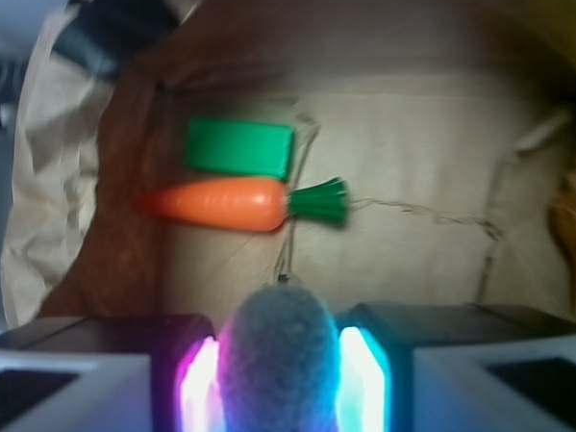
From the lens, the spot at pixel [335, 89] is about 184 mm away.
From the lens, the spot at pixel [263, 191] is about 164 mm away.
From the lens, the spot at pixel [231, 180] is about 171 mm away.
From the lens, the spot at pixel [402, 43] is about 170 mm away.
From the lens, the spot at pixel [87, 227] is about 102 mm away.
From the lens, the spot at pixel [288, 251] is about 182 mm away.
